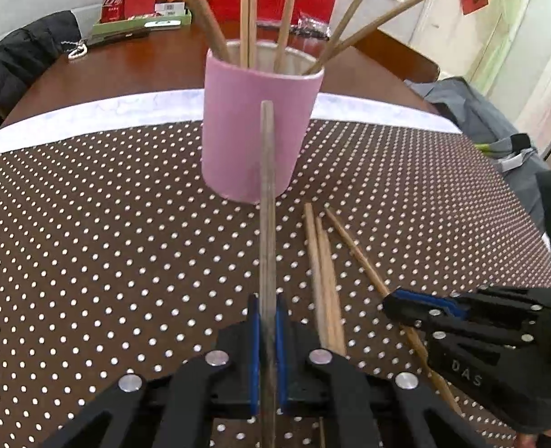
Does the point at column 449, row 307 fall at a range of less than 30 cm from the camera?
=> Yes
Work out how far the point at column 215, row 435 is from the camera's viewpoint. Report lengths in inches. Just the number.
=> 4.5
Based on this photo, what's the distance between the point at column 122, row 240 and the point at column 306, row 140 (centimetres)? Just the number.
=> 20.9
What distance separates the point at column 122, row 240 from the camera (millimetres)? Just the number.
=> 172
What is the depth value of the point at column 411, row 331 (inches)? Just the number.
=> 6.8
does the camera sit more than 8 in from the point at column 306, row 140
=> Yes
